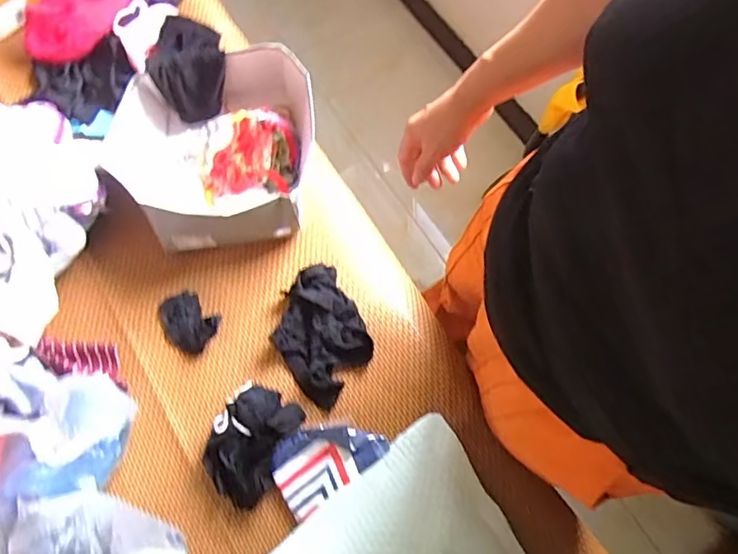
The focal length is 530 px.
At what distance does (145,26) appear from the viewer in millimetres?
966

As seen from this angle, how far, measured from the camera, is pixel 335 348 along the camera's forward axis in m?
0.765

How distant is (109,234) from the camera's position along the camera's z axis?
82.8 centimetres

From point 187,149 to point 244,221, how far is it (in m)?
0.271

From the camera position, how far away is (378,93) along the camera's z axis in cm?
155.0

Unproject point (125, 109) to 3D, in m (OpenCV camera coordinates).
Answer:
(-0.404, -0.278, 0.842)

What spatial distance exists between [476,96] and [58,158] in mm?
677

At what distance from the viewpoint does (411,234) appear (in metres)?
1.485

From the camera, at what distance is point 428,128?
0.519 m

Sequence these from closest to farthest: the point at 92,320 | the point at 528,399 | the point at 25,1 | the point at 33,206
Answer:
the point at 528,399, the point at 33,206, the point at 92,320, the point at 25,1

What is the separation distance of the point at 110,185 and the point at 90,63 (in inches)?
12.45

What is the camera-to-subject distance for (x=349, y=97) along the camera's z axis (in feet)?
5.034

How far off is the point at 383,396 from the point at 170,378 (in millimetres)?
318

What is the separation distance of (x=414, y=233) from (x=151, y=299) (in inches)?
32.76

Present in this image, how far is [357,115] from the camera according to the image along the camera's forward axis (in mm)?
1516

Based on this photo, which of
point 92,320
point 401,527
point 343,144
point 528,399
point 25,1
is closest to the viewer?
point 528,399

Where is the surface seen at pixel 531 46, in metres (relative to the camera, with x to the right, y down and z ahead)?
(0.135, -0.192, 0.439)

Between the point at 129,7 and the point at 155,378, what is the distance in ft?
2.267

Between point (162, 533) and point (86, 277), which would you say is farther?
point (86, 277)

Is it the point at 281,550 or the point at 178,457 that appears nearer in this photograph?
the point at 281,550

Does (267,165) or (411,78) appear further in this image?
(411,78)

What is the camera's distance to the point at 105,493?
27.59 inches

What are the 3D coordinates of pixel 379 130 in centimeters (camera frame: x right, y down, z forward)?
(3.0, -42.2, 150.5)
